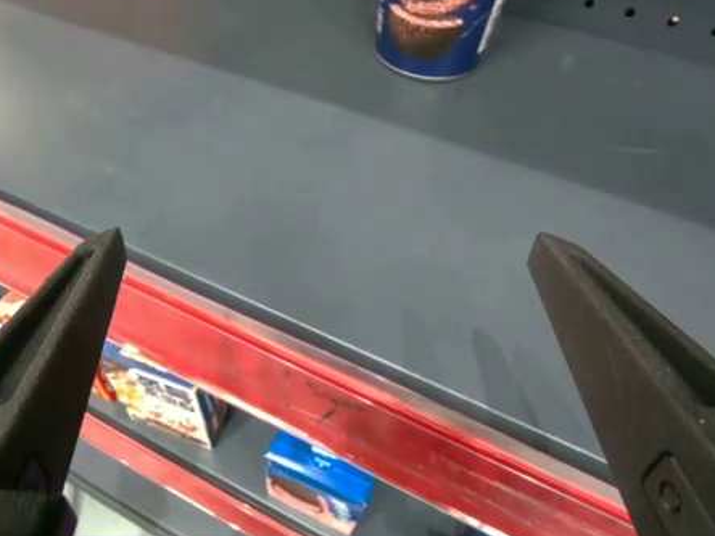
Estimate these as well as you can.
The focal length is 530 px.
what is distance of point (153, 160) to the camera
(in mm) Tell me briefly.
Point (153, 160) sits 260mm from the camera.
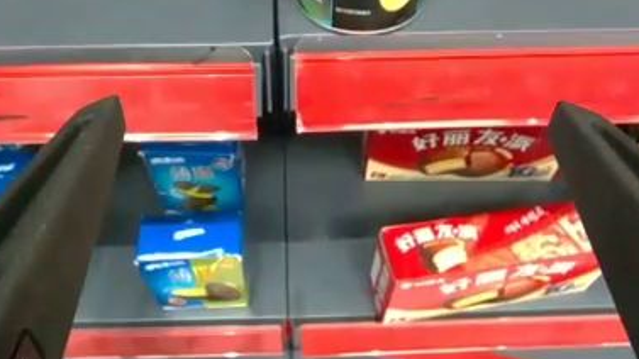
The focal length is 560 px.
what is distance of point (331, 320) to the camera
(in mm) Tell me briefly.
Point (331, 320) sits 632mm from the camera.
